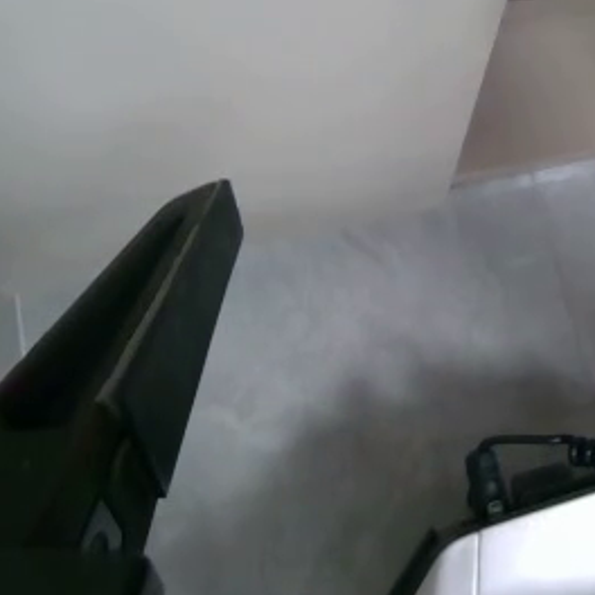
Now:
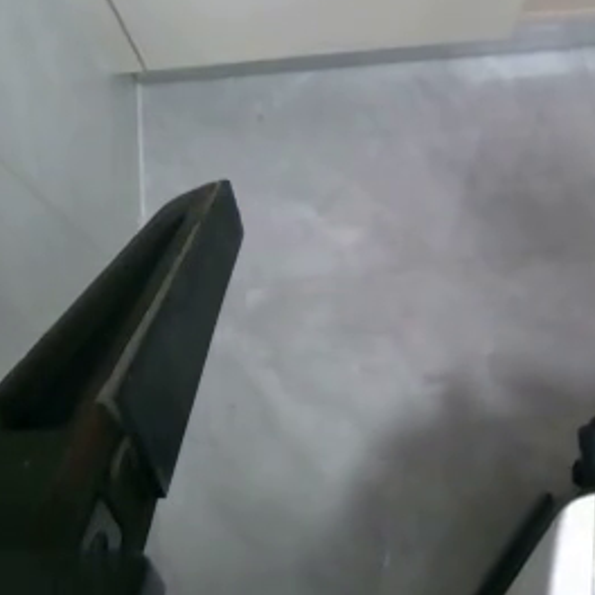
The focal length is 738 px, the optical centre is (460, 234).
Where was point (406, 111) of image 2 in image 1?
[335, 274]
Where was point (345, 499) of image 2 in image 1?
out of view
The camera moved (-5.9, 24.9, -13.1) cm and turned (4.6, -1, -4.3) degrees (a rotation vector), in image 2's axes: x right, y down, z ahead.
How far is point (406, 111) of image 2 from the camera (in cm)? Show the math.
Same point in image 1: (335, 274)
Lens distortion: small
Without the rotation = (335, 274) rotated by (-4.6, 1, 4.3) degrees = (342, 324)
Parallax in y = 324 - 111 = 213 px
Pixels from centre = 324 - 234 = 90 px
Depth = (focal length × move down - pixels from centre × move ahead) / parallax = (738 × 24.9 - 90 × (-13.1)) / 213 = (18376.2 - (-1179)) / 213 = 19555.2 / 213 = 91.8 cm
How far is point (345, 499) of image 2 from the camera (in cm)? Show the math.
Same point in image 1: out of view, so can't triangulate
Estimated depth ≈ 76.3 cm
